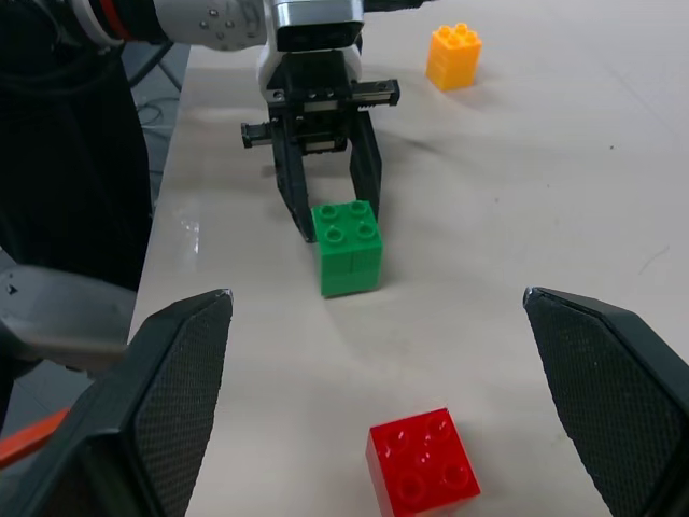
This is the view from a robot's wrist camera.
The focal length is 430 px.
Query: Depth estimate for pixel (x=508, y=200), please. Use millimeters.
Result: Around 268 mm.
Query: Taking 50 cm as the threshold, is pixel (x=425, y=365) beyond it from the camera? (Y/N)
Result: N.
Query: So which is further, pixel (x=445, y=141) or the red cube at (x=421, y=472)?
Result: That would be pixel (x=445, y=141).
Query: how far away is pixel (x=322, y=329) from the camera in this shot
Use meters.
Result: About 0.215 m.
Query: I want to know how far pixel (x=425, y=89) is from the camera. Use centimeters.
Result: Roughly 34.7 cm.
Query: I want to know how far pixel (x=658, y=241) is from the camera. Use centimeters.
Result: I'd say 24.8 cm.
